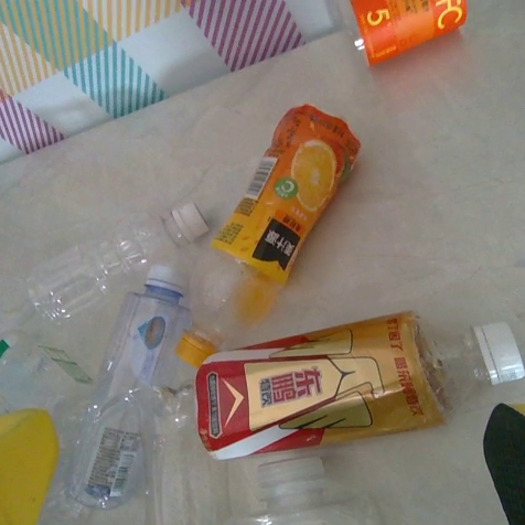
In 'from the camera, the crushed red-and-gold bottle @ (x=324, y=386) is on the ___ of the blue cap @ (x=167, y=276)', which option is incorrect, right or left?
Left.

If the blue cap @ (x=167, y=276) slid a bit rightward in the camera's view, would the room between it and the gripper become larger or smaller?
Smaller.

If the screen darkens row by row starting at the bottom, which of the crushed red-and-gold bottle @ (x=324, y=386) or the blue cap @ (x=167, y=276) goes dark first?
The crushed red-and-gold bottle.

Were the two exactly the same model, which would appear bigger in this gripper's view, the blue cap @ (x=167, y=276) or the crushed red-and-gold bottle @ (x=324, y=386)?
The crushed red-and-gold bottle.

